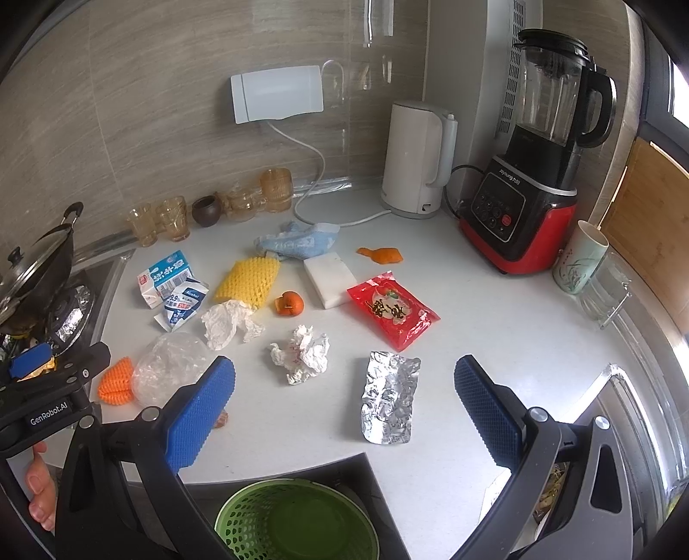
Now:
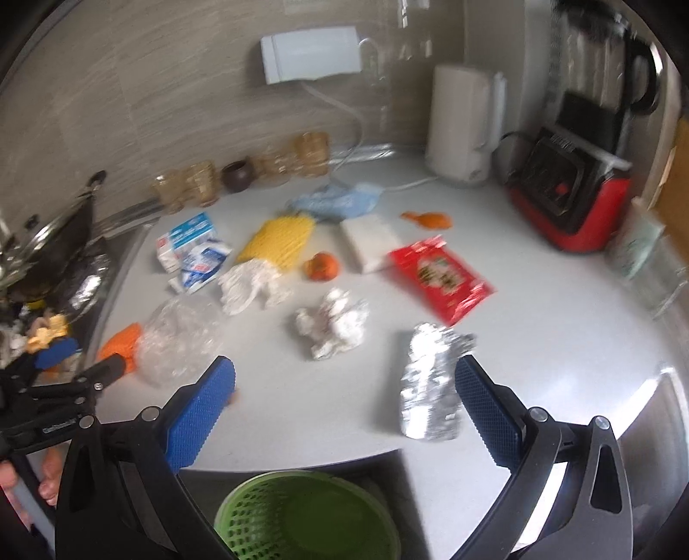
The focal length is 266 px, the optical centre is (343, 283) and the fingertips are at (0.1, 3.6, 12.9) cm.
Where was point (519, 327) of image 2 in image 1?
[461, 348]
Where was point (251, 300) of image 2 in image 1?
[232, 337]
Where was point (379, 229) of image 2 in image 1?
[337, 267]
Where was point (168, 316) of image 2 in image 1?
[159, 352]
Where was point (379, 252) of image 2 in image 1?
[337, 289]
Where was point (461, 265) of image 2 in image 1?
[409, 298]
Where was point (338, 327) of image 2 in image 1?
[307, 358]
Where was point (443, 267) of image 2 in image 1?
[394, 300]
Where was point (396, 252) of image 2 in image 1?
[352, 289]
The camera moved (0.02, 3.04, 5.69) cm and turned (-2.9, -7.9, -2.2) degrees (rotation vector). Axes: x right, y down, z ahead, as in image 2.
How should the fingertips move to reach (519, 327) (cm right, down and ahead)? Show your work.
Match in image 1: (461, 348)
Lens distortion: large, but it has little effect on this depth
Corrected for the turn = (461, 348) rotated by (2.9, 7.9, 2.2) degrees = (504, 344)
Disparity in y = 344 - 327 = 17 px
Pixels from centre = 344 - 283 = 61 px
Depth = (focal length × move down - pixels from centre × move ahead) / disparity = (266 × 3.04 - 61 × 5.69) / 17 = (808.64 - 347.09) / 17 = 461.55 / 17 = 27.2 cm
Right of the camera ≈ 21.6 cm
Down from the camera ≈ 5.4 cm
Offset = (right, down, depth) - fingertips = (21.6, 5.4, 27.2) - (0.1, 3.6, 12.9) = (21.5, 1.8, 14.3) cm
Between the fingers? no
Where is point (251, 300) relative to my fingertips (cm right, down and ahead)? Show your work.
Match in image 1: (232, 337)
Lens distortion: too large to triangulate
Depth ≈ 29.3 cm
Right of the camera ≈ -10.6 cm
Down from the camera ≈ 2.0 cm
Offset = (right, down, depth) - fingertips = (-10.6, 2.0, 29.3) - (0.1, 3.6, 12.9) = (-10.7, -1.6, 16.4) cm
Between the fingers? no
